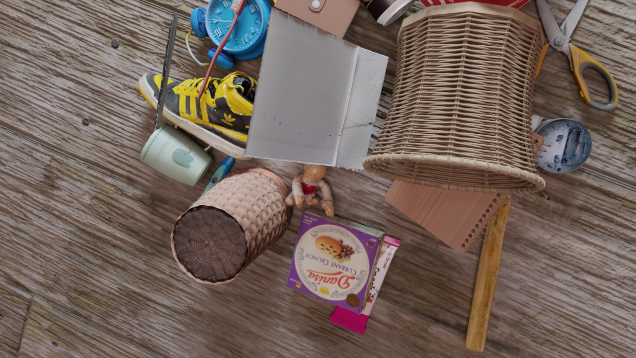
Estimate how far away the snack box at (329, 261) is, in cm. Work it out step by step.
Edge pixels: (345, 219), (323, 300)
Physical size ≈ 14.6 cm
Size in the image = √((345 − 323)² + (300 − 219)²) = 84 px
Focal length ≈ 460 px
Distance = focal length × physical size ÷ size in the image = 460 × 14.6 ÷ 84 = 80.0 cm
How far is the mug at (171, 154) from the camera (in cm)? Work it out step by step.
Edge pixels: (148, 139), (205, 173)
Physical size ≈ 11.9 cm
Size in the image = √((205 − 148)² + (173 − 139)²) = 66 px
Distance = focal length × physical size ÷ size in the image = 460 × 11.9 ÷ 66 = 82.9 cm
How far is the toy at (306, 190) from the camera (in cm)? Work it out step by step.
Edge pixels: (326, 166), (326, 215)
Physical size ≈ 8.4 cm
Size in the image = 215 − 166 = 49 px
Distance = focal length × physical size ÷ size in the image = 460 × 8.4 ÷ 49 = 78.9 cm
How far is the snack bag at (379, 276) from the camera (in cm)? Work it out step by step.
Edge pixels: (386, 235), (348, 329)
Physical size ≈ 18.3 cm
Size in the image = √((386 − 348)² + (329 − 235)²) = 101 px
Distance = focal length × physical size ÷ size in the image = 460 × 18.3 ÷ 101 = 83.3 cm
